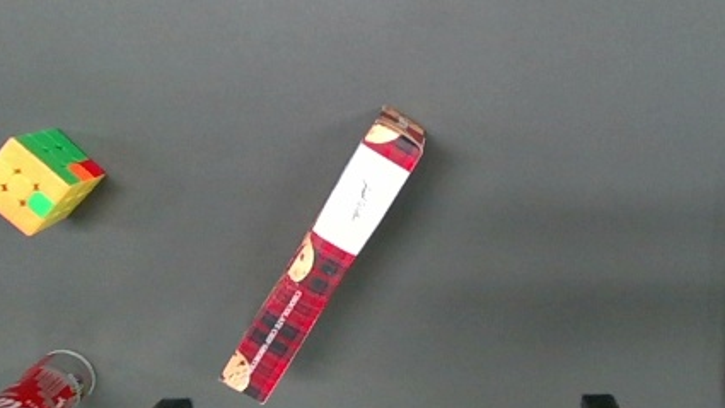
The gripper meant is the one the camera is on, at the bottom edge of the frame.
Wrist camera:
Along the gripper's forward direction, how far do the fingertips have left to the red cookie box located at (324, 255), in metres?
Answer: 0.302 m
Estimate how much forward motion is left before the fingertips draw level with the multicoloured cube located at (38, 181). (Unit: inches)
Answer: 13.2 in
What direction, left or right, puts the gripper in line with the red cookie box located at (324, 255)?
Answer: left
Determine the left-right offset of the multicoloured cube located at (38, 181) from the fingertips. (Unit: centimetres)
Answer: left 28.1 cm
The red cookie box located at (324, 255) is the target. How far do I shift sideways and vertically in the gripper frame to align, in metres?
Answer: left 0.061 m, down 0.047 m
